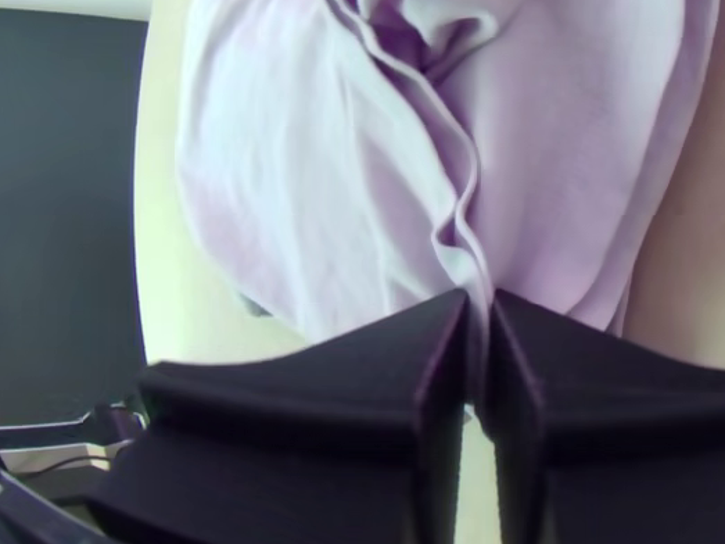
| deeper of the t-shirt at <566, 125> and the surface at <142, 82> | the surface at <142, 82> |
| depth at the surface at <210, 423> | 0.047 meters |
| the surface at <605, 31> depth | 0.095 meters |
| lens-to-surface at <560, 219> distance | 0.107 meters |
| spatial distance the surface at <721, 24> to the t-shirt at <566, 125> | 0.050 meters |
